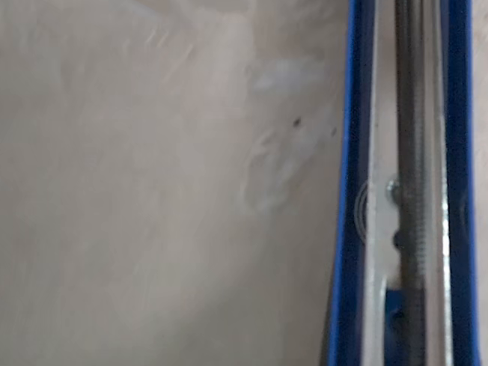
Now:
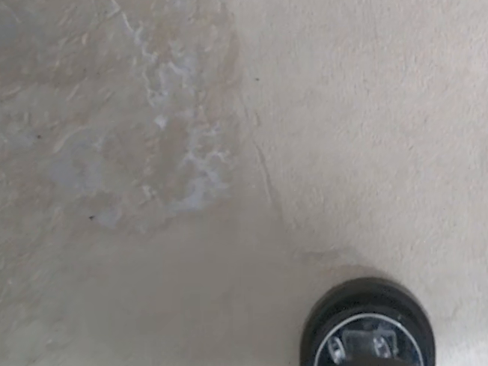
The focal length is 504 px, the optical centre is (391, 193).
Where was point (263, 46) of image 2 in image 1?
out of view
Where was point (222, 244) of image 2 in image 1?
out of view
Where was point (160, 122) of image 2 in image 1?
out of view
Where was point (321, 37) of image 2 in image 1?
out of view
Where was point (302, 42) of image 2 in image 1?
out of view
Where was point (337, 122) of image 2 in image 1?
out of view
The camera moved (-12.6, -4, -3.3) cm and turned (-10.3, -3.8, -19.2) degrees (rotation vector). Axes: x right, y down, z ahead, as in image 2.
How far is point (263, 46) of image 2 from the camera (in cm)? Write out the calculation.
Same point in image 1: out of view, so can't triangulate
Depth by eye ≈ 13.8 cm
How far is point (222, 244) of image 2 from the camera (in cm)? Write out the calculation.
Same point in image 1: out of view, so can't triangulate
Depth by eye ≈ 13.7 cm
